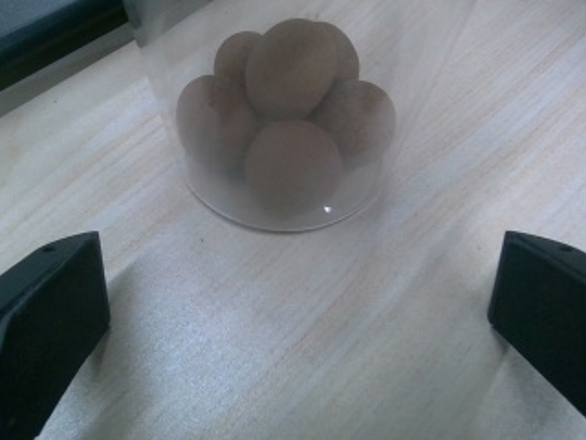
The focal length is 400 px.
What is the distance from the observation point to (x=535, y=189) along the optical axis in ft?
0.393

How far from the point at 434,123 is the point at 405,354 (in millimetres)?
72

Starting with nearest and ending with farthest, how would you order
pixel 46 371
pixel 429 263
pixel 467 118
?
pixel 46 371
pixel 429 263
pixel 467 118

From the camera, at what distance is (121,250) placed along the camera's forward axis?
0.336 feet

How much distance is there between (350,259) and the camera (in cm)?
10.7

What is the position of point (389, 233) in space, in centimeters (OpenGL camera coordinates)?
(2.6, -0.4, -11.1)

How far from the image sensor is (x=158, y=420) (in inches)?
3.38

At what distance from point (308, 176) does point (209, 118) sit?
25 mm

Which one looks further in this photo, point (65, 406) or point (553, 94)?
point (553, 94)

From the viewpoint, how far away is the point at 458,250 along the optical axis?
4.33 inches

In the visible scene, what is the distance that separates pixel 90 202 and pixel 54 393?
2.29 inches

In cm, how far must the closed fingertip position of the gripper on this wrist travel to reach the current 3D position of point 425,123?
5.8

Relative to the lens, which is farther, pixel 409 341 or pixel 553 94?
pixel 553 94

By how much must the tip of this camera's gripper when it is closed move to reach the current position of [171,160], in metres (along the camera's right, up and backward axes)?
(-0.036, 0.025, -0.002)

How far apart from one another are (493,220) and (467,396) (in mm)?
48

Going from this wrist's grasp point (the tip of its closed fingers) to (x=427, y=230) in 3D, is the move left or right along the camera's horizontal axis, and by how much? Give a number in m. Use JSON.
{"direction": "right", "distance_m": 0.037}

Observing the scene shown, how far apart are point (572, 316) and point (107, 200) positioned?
0.357ft

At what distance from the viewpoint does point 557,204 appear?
0.118 meters

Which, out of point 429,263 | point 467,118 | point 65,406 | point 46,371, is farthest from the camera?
point 467,118

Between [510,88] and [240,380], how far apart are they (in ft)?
0.410

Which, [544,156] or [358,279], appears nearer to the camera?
[358,279]

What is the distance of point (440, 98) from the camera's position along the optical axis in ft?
0.438

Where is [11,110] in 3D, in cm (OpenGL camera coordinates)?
(-9.0, 3.5, -11.9)

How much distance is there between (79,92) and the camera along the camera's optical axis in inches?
4.90

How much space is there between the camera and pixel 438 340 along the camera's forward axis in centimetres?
9.9

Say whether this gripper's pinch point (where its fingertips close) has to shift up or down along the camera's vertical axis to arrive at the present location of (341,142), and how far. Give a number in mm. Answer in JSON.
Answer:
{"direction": "up", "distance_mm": 24}

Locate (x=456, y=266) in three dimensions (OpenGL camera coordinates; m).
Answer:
(0.042, -0.012, -0.108)
